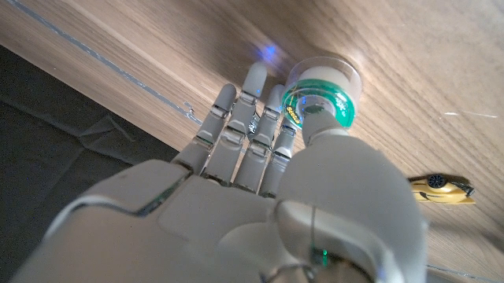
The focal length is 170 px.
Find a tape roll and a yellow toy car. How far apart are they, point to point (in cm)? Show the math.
Tape roll: at (324, 93), depth ≈ 10.7 cm
Yellow toy car: at (441, 189), depth ≈ 16.3 cm
Gap in the image plane ≈ 14.7 cm
Depth gap = 16.3 − 10.7 = 5.6 cm
Distance = √(gap in the image plane² + depth gap²) = √(14.7² + 5.6²) = 15.7 cm
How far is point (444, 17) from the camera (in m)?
0.084
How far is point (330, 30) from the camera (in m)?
0.108
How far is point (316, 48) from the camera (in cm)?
11.9
